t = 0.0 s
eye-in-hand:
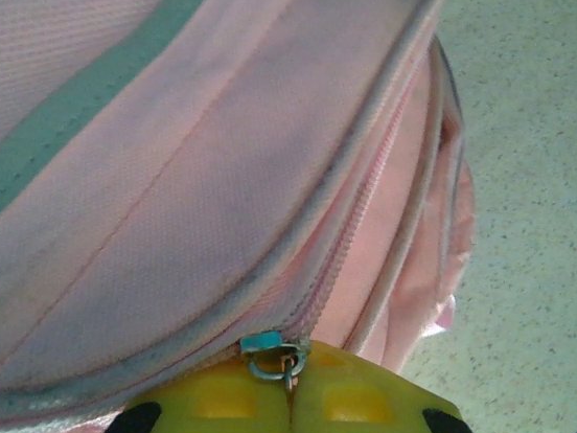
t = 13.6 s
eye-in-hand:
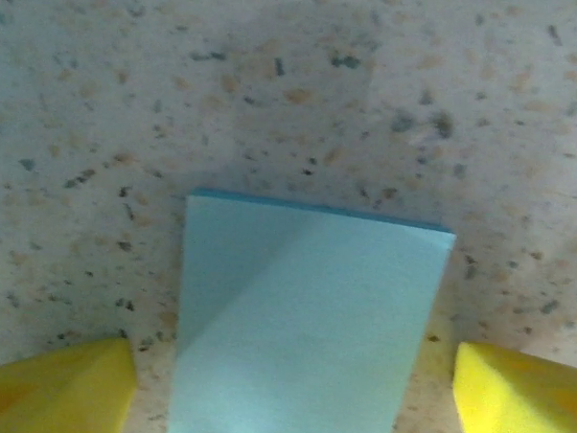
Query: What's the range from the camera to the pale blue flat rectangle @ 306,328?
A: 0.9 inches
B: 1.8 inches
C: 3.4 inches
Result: C
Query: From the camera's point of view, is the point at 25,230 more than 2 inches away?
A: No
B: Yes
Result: B
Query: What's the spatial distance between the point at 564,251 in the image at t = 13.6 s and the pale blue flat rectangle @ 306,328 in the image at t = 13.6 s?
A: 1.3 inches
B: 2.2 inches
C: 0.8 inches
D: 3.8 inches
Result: B
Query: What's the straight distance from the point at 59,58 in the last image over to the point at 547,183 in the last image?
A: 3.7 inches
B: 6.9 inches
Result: A
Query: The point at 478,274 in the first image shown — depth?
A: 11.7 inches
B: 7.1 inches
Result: A
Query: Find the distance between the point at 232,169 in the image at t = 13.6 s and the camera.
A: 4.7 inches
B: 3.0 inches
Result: B
